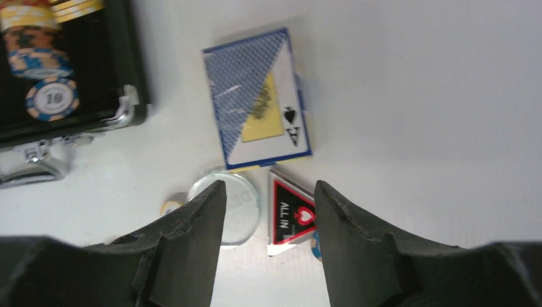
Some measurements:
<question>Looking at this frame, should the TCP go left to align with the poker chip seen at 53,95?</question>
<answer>yes</answer>
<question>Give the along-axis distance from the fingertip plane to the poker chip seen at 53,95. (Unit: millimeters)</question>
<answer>99 mm</answer>
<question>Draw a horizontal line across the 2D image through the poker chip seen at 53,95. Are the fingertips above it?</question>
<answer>no</answer>
